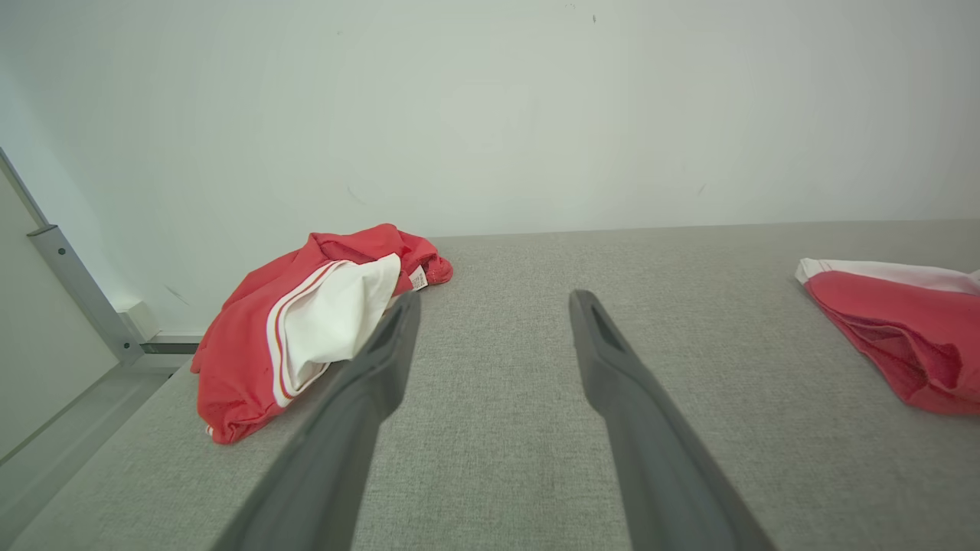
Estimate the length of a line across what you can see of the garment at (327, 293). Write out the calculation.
True size ≈ 23.9 cm
Endpoints: (198, 395), (405, 233)
Apparent size = sqrt((405 - 198)^2 + (395 - 233)^2) = 263 px
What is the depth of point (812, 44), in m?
0.49
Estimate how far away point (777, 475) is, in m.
0.19
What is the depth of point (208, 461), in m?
0.23
